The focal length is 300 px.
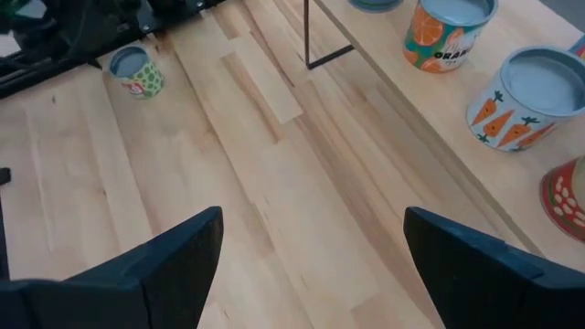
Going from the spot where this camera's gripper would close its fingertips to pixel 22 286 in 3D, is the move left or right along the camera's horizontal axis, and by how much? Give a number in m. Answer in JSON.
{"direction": "left", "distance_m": 0.043}

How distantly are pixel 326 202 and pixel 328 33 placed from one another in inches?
12.30

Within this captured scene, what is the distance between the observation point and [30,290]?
0.118 ft

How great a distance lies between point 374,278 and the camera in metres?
0.36

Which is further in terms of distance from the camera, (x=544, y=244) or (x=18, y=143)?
(x=18, y=143)

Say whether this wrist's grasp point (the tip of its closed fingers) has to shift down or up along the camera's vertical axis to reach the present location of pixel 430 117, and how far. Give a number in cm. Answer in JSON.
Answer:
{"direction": "up", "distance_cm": 6.5}

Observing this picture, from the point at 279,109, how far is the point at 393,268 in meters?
0.28

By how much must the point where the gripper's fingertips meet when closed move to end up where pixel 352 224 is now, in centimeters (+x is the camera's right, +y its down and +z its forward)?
(7.1, 5.7, 28.1)

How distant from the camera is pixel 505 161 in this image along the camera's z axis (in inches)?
9.97

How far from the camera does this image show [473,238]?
7.7 centimetres

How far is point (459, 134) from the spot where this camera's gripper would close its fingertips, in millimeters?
218

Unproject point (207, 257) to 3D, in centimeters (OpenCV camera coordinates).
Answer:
(-2.5, 2.8, 9.0)

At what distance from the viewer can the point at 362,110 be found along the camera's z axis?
1.499 ft

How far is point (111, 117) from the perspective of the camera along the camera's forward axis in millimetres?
494

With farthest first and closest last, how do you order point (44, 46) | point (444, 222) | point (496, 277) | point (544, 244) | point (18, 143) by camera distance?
point (18, 143), point (44, 46), point (544, 244), point (444, 222), point (496, 277)

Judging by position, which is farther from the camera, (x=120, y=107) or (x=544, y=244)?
(x=120, y=107)

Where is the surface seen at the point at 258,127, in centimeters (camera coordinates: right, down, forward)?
(-5.0, -6.1, 45.9)

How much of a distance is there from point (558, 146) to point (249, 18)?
0.51 m

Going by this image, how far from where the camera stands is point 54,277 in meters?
0.39

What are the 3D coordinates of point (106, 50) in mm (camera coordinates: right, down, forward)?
(-345, -218, 551)

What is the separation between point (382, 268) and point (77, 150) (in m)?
0.49

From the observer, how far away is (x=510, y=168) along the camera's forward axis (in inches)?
9.86

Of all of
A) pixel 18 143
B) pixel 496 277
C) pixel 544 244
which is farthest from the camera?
pixel 18 143

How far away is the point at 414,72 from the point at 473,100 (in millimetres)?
61

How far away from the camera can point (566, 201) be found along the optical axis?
214mm

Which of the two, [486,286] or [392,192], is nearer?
[486,286]

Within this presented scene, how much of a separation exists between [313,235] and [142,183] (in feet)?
0.87
